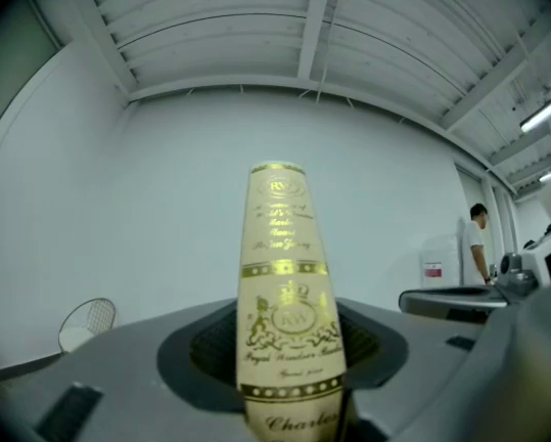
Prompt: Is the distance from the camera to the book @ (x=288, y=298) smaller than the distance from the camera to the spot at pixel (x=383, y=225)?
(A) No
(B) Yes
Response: (B)

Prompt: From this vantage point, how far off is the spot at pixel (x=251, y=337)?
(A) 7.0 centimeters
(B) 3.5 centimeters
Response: (A)

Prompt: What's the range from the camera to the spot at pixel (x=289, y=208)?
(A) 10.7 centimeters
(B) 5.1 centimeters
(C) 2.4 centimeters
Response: (A)

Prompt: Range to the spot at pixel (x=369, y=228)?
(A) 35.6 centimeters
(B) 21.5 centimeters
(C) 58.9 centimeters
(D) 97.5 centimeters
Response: (D)

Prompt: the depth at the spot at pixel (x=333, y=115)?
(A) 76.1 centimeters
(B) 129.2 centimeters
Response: (B)

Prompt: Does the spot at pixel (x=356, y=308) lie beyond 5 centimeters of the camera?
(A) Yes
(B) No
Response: (A)

